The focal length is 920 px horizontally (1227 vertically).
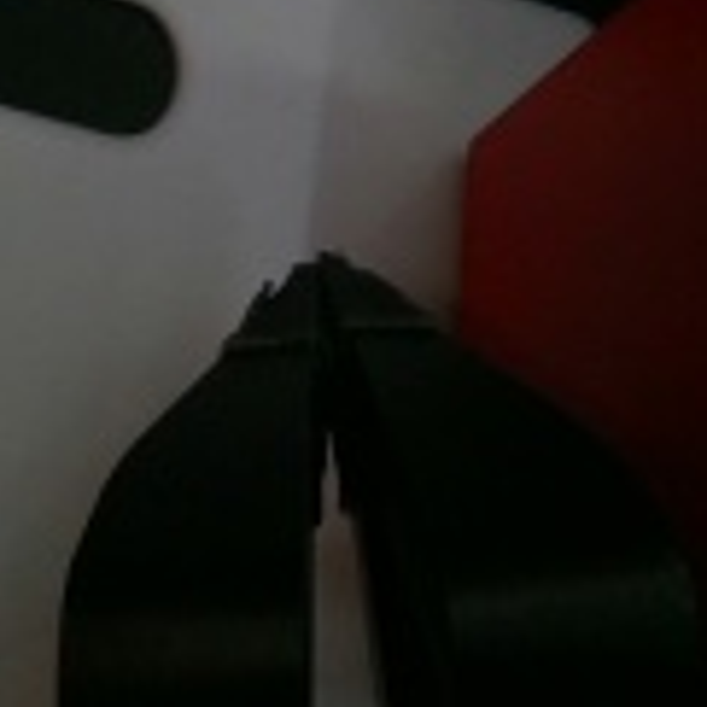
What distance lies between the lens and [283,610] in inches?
2.89

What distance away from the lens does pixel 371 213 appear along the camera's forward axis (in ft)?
0.656

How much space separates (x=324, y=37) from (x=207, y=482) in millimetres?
130

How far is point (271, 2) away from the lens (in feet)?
0.634

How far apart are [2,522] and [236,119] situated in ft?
0.253

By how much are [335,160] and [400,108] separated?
1.8 centimetres

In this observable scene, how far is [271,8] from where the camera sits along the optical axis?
0.194 metres

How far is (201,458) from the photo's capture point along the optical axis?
3.47 inches

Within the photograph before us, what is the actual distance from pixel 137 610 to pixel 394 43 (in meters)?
0.150

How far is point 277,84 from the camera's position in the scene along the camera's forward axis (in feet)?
0.642

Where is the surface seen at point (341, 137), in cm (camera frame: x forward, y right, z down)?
(19.9, -0.3, -3.6)

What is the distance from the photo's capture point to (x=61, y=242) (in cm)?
18.0

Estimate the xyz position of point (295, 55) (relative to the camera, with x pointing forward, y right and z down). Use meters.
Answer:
(0.197, -0.013, -0.049)

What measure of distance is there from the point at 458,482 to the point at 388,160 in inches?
4.85

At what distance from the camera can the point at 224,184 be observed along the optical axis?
0.191 metres

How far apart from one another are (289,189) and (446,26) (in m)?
0.048

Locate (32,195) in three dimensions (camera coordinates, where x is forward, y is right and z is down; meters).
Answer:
(0.178, -0.065, -0.024)

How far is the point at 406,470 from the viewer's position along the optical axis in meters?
0.089
